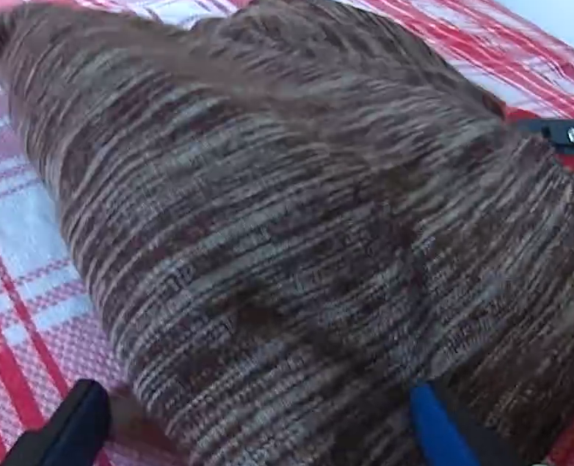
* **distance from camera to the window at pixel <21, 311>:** can't see any window
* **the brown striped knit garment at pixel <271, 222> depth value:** 10.5cm
